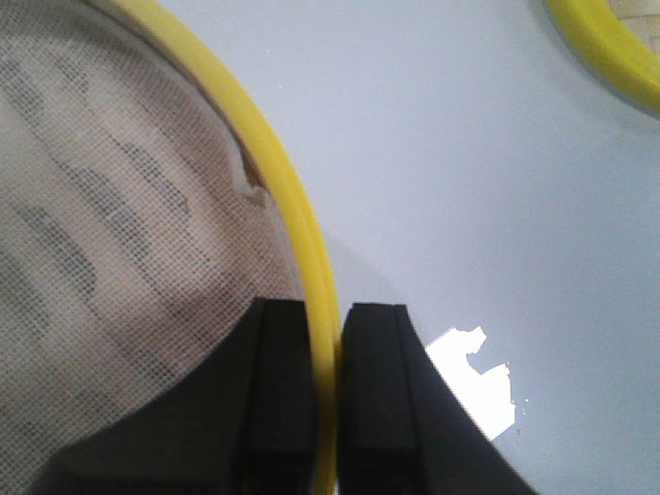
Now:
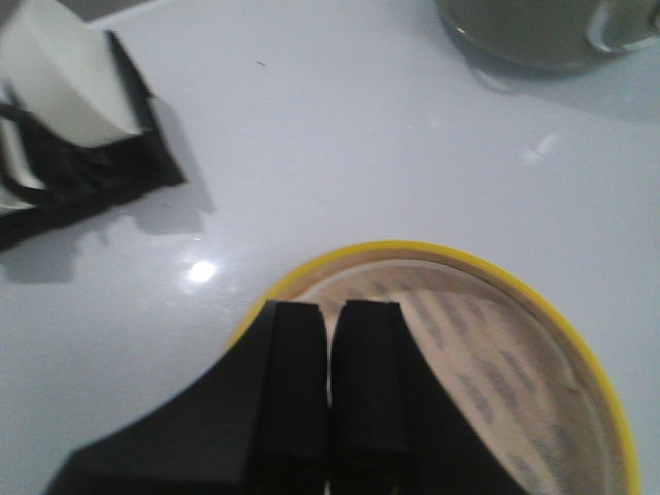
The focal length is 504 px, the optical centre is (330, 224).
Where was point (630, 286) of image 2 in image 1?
[407, 38]
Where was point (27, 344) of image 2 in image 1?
out of view
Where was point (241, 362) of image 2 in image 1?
on the gripper
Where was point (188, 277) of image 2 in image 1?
out of view
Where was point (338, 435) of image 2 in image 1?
on the gripper
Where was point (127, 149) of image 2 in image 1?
out of view
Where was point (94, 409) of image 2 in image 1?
out of view
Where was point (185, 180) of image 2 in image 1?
out of view
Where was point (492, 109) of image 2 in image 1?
out of view
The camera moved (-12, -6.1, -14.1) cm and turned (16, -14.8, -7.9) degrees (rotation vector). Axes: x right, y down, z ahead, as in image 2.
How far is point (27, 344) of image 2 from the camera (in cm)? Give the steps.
Match in image 1: out of view, so can't triangulate
Estimated depth ≈ 41.5 cm
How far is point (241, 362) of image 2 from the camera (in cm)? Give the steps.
Match in image 1: it moves with the camera, so can't triangulate
Estimated depth ≈ 8.8 cm
